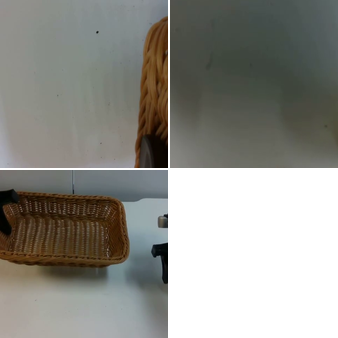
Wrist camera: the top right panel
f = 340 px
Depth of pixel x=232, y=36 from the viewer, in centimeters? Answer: 13.6 centimeters
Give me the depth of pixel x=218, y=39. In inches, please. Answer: 5.4 inches
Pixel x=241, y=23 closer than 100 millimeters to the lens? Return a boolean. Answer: False
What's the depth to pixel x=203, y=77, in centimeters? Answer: 14.4 centimeters
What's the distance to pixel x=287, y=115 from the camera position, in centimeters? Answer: 15.0 centimeters
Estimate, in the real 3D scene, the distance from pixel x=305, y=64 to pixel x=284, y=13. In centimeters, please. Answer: 2.3 centimeters
